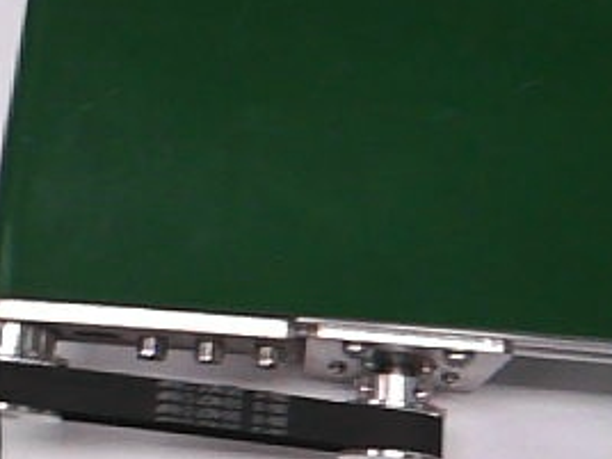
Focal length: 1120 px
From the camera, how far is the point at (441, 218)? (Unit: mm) 275 mm
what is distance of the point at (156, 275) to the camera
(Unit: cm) 27.2 cm
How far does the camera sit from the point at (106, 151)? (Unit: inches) 11.1 in
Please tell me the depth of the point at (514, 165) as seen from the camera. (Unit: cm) 27.8 cm
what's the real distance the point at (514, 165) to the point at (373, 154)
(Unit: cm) 3.5 cm
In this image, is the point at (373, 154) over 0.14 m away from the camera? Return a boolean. true
